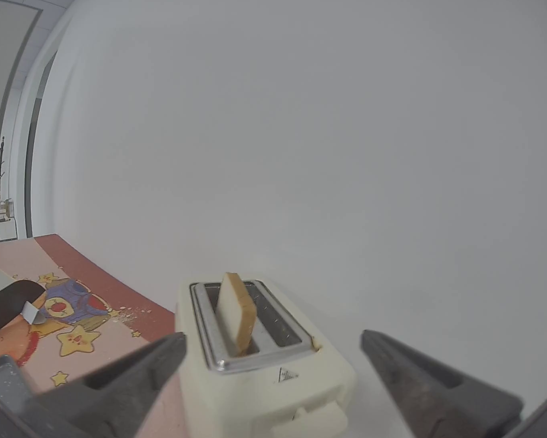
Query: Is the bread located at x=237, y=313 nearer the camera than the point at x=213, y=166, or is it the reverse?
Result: the bread located at x=237, y=313
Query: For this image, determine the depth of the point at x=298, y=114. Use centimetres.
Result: ~26.5 cm
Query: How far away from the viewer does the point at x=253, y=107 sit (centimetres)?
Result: ~29.0 cm
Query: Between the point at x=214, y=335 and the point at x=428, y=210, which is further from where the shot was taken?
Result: the point at x=428, y=210
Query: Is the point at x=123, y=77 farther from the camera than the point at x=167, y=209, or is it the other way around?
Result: the point at x=123, y=77
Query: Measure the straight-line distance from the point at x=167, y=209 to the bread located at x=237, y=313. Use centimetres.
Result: ~28.1 cm
